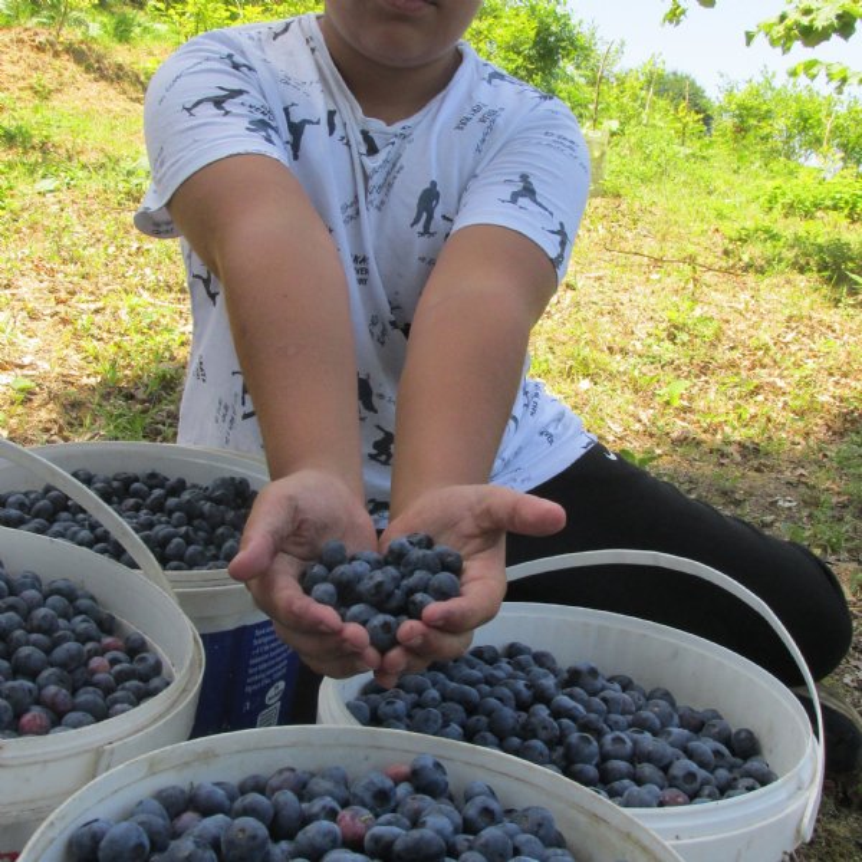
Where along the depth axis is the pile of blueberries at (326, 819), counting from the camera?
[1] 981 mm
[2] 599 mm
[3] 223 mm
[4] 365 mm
2
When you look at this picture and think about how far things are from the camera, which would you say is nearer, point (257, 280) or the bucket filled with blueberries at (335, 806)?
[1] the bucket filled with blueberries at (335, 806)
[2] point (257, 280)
1
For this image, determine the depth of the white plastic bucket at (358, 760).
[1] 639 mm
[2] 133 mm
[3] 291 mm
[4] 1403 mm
1
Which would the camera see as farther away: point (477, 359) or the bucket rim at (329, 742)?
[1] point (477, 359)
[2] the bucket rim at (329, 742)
1
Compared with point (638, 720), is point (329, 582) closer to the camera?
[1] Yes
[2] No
1
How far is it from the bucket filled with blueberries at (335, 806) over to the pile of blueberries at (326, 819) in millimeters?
6 mm
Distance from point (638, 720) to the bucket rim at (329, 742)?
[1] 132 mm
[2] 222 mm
2
